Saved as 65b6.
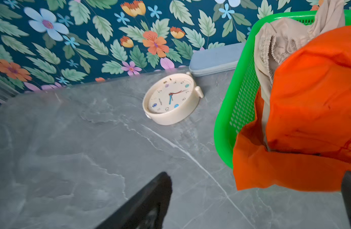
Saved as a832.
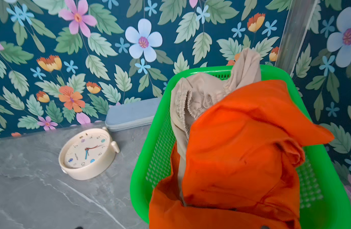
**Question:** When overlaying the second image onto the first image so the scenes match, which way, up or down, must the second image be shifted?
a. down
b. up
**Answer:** b

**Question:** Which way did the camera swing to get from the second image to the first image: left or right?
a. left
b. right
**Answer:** a

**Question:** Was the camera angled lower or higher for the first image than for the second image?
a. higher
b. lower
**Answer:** b

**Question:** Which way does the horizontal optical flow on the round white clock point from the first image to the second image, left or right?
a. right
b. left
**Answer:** b

